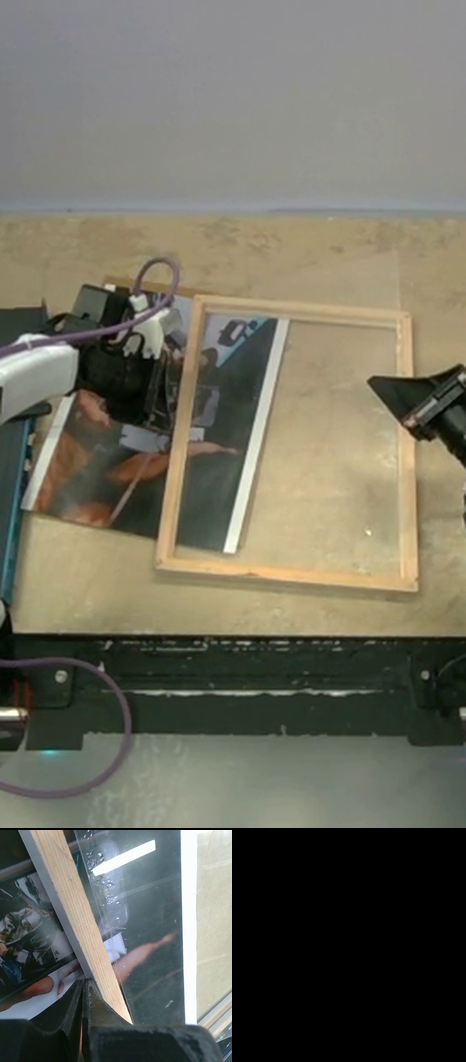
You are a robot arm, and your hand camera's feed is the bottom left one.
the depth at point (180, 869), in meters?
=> It's roughly 0.181 m from the lens.
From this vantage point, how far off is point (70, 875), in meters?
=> Point (70, 875) sits about 0.120 m away.
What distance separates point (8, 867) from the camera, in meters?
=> That's 0.105 m.
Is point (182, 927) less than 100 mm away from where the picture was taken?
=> no
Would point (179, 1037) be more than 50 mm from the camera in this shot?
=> no
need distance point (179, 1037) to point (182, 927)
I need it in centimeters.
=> Around 18.7 cm.
